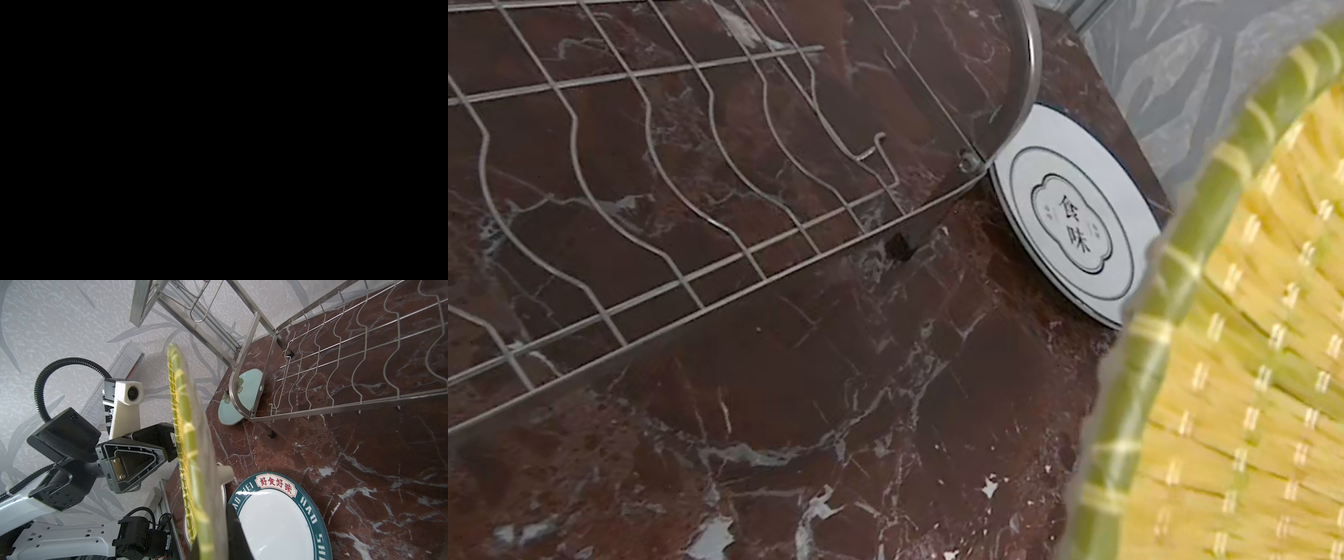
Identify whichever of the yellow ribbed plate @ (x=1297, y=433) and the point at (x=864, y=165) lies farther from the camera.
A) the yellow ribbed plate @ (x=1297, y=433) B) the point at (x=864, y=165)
B
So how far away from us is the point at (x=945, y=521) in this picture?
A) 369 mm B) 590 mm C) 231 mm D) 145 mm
A
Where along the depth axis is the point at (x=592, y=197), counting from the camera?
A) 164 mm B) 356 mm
B
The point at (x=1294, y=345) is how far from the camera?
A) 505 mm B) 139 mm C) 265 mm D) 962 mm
B
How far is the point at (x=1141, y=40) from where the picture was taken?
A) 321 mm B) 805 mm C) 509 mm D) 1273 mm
B
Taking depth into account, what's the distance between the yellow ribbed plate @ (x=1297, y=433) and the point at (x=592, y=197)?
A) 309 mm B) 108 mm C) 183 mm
A
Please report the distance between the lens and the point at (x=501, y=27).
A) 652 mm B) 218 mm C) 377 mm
C
